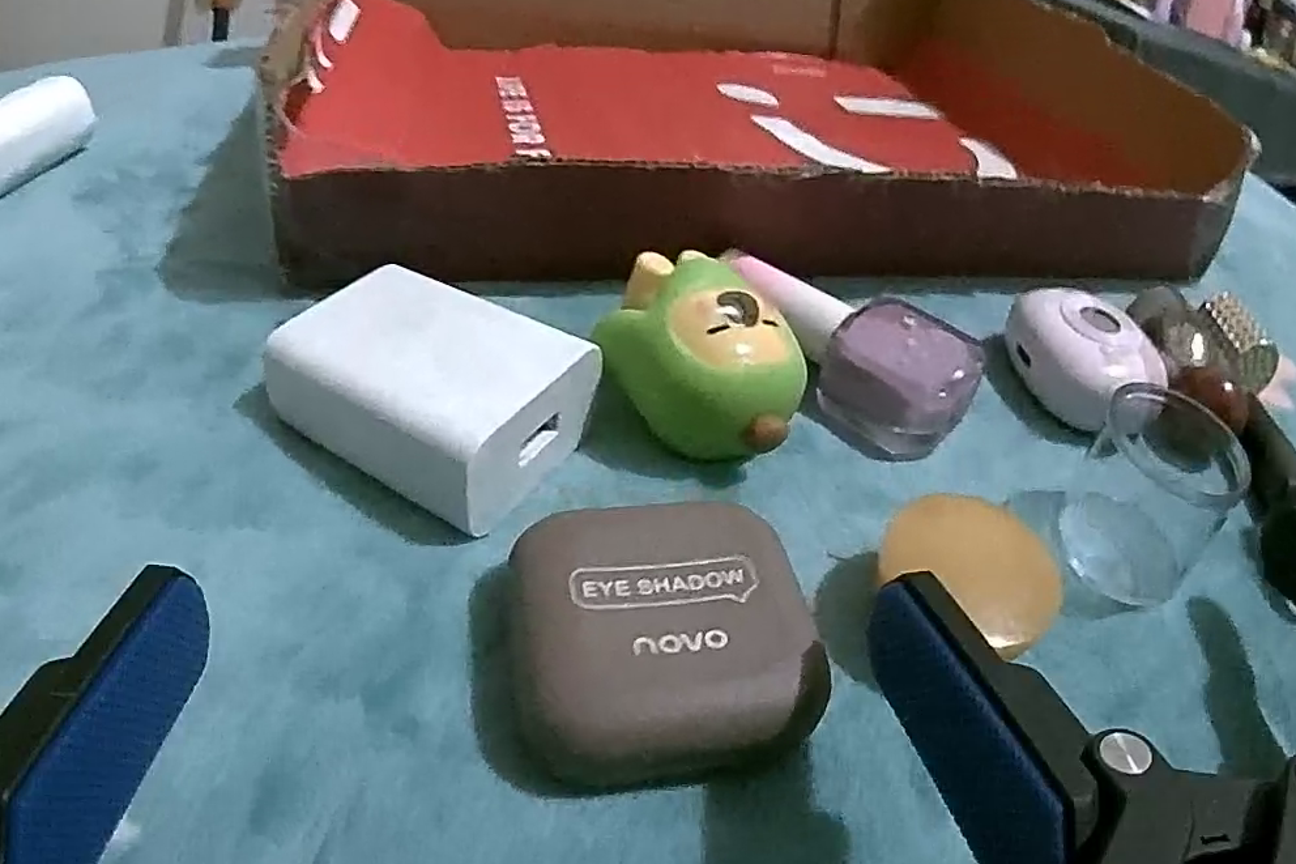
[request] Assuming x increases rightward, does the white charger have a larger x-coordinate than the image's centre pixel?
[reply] No.
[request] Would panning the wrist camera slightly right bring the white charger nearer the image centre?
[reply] No.
